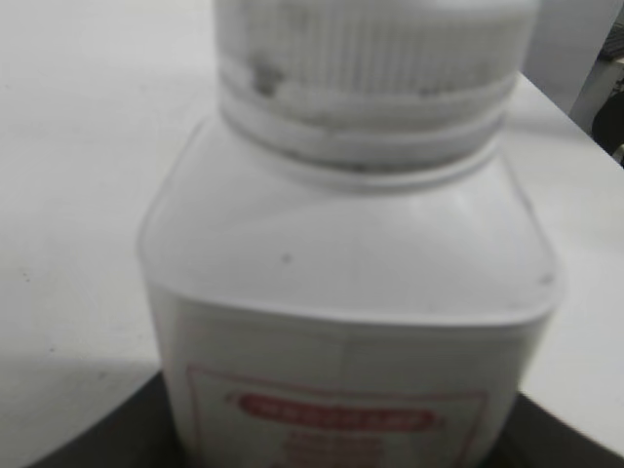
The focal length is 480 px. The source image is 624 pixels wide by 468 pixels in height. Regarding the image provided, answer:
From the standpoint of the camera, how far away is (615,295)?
0.700 feet

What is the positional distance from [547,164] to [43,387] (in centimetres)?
28.9

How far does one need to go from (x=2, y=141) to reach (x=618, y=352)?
0.941 feet

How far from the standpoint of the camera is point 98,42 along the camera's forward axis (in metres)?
0.343

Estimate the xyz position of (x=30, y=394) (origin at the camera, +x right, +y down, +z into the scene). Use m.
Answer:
(-0.082, 0.051, 0.140)

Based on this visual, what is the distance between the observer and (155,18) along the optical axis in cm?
39.9

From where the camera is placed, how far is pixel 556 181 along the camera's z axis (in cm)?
28.6

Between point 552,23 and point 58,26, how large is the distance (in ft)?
1.686

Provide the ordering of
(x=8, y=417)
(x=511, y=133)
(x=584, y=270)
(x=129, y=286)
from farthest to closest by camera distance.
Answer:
(x=511, y=133)
(x=584, y=270)
(x=129, y=286)
(x=8, y=417)

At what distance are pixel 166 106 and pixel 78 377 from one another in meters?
0.181

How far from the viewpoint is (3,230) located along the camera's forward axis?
189 millimetres

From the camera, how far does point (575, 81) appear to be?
599 millimetres

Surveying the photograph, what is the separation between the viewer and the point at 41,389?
142 mm

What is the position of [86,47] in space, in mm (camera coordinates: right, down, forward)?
(-156, -118, 334)

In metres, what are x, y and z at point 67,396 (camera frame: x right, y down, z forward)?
(-0.071, 0.052, 0.141)

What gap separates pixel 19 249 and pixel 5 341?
0.044 meters

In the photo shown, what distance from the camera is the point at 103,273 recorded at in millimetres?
180

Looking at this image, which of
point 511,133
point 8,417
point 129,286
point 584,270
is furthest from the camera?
point 511,133

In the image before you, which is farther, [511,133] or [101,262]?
[511,133]

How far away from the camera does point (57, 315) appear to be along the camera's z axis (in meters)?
0.162

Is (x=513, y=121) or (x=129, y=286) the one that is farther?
(x=513, y=121)

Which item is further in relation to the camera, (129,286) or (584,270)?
(584,270)

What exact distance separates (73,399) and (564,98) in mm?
638
